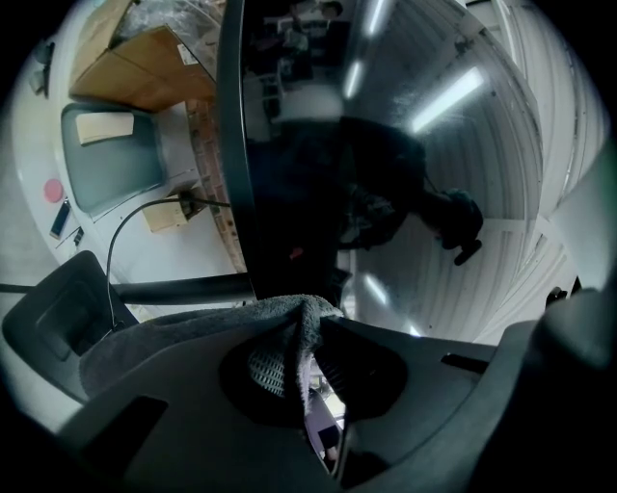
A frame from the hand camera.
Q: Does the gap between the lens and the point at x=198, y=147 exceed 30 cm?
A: yes
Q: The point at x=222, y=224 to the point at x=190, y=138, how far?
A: roughly 57.9 cm
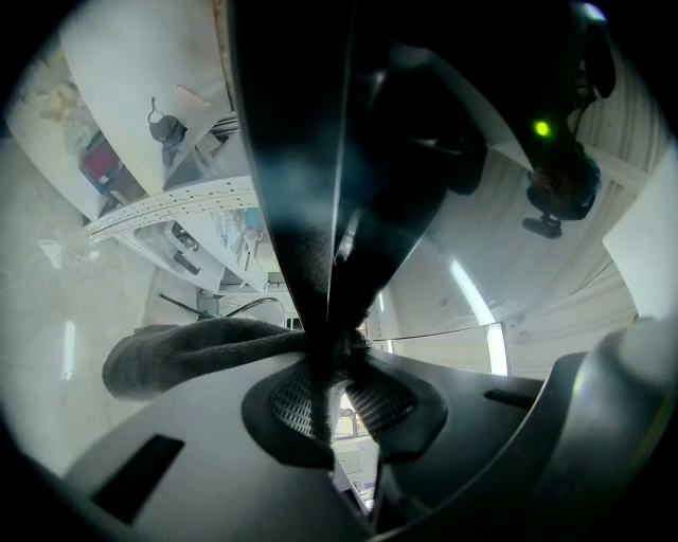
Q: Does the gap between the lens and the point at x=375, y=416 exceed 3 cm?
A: yes
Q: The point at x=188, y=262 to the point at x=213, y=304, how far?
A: roughly 78.3 cm
